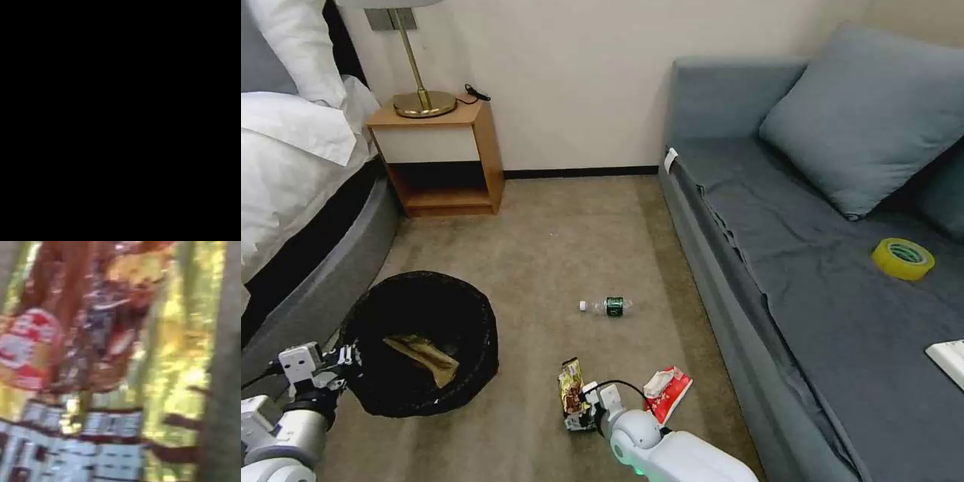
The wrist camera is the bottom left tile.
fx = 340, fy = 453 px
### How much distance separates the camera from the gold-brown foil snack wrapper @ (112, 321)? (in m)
0.112 m

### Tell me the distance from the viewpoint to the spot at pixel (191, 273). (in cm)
11.2 cm

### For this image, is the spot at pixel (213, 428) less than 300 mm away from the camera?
yes

